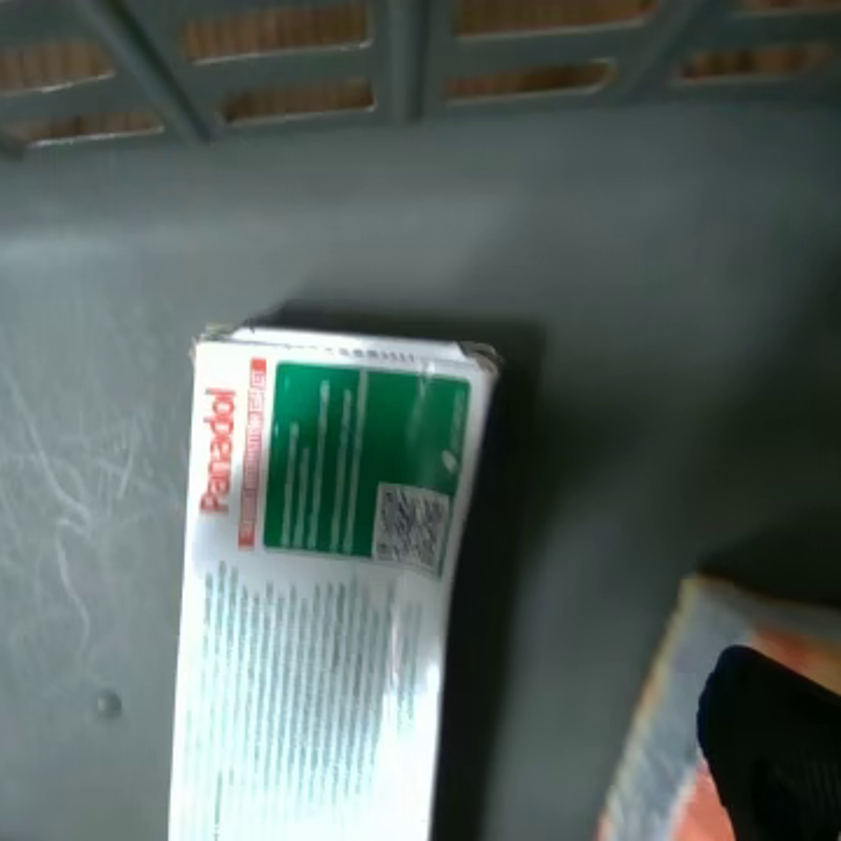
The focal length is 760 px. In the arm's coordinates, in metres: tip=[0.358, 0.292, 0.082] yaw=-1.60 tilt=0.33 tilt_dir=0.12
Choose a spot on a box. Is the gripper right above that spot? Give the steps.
Box: pixel (335, 416)
Spot straight below the gripper: (333, 584)
Error right in the image ≈ 0.000 m
Error up in the image ≈ 0.030 m
Image right, in the arm's axes = (cos(yaw), sin(yaw)) = (cos(-1.60), sin(-1.60)) = (-0.029, -1.000)
Image up, in the arm's axes = (-sin(yaw), cos(yaw)) = (1.000, -0.029)
Move = error right × image right + error up × image up = 0.000 × (-0.029, -1.000) + 0.030 × (1.000, -0.029) = (0.030, -0.001) m
New position = tip + move = (0.358, 0.292) + (0.030, -0.001) = (0.388, 0.291) m
Distance to move = √(0.030² + (-0.001)²) = 0.030 m
Lined up (within 0.02 m)? 0.030 ≥ 0.02, so no
